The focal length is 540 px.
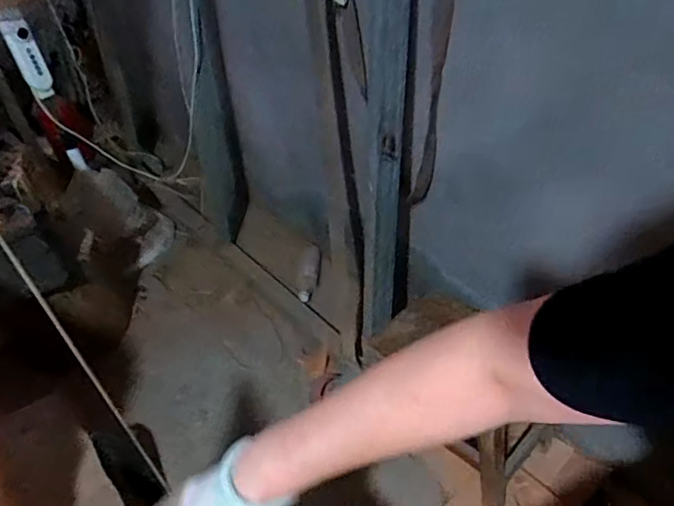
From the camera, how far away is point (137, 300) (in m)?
1.692

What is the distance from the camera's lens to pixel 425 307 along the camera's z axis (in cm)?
103.6

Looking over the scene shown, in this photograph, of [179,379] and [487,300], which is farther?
[179,379]

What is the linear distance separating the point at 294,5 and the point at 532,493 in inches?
45.28

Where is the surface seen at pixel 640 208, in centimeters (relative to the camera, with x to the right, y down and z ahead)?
(44.5, -6.5, 77.6)

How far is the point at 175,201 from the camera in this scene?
2.129 meters

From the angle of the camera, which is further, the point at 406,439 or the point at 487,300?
the point at 487,300

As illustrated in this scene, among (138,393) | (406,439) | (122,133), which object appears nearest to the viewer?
(406,439)

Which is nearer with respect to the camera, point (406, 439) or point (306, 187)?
point (406, 439)

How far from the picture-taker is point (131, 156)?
2.448 m

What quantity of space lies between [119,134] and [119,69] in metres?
0.479

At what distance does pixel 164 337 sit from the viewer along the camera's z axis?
157.9 centimetres

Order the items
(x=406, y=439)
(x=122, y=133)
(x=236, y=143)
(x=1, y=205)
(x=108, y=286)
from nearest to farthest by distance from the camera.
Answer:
(x=406, y=439)
(x=1, y=205)
(x=108, y=286)
(x=236, y=143)
(x=122, y=133)

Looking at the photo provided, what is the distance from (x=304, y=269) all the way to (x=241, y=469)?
1.210m

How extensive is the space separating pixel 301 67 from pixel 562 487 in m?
1.102

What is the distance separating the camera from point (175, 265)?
180.6 cm

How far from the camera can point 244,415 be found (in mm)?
1285

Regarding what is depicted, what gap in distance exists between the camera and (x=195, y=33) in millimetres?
1642

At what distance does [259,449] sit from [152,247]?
152.2cm

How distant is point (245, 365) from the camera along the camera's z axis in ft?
4.862

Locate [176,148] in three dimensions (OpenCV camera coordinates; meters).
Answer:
(-0.692, -0.450, 2.393)

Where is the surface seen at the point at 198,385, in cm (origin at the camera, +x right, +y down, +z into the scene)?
(-37.0, 35.5, 145.8)

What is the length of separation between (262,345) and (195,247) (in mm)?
519
